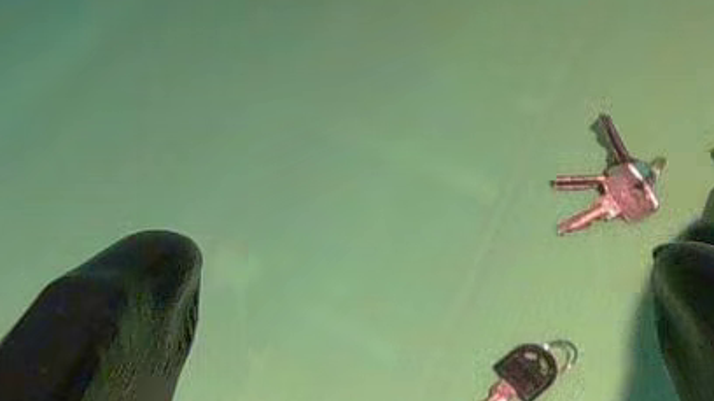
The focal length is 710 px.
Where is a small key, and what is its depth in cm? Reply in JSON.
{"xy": [529, 366], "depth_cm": 28.7}
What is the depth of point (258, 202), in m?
0.35
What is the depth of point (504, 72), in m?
0.40
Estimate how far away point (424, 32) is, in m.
0.43
